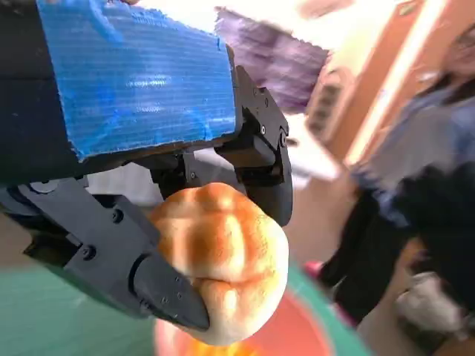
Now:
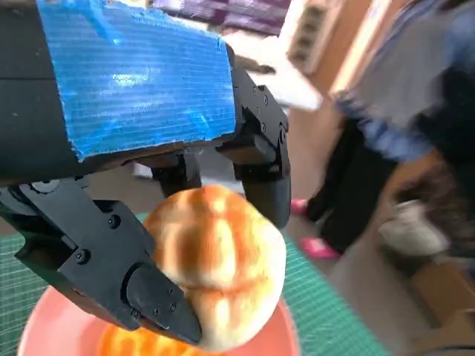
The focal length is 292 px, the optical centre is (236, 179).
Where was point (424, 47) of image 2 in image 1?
[430, 132]
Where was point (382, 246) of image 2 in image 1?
[400, 318]
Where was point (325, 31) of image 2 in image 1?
[340, 106]
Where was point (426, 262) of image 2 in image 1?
[447, 340]
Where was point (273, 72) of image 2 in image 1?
[296, 144]
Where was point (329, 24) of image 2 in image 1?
[344, 100]
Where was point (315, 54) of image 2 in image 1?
[331, 126]
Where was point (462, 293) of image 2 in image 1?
out of view
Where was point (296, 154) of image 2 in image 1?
[312, 218]
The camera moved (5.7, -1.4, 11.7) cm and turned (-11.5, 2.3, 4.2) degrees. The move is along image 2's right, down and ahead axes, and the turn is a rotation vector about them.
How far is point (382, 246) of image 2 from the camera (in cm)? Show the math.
Match in image 1: (400, 318)
Lens distortion: small
Corrected for the turn = (400, 318) rotated by (11.5, -2.3, -4.2) degrees = (382, 239)
Shift in y = 239 - 246 = -7 px, too small to triangulate
Estimated depth ≈ 183.4 cm
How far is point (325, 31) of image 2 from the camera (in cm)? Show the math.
Match in image 1: (340, 106)
Lens distortion: small
Corrected for the turn = (340, 106) rotated by (11.5, -2.3, -4.2) degrees = (326, 33)
Shift in y = 33 - 31 = 2 px, too small to triangulate
Estimated depth ≈ 390.2 cm
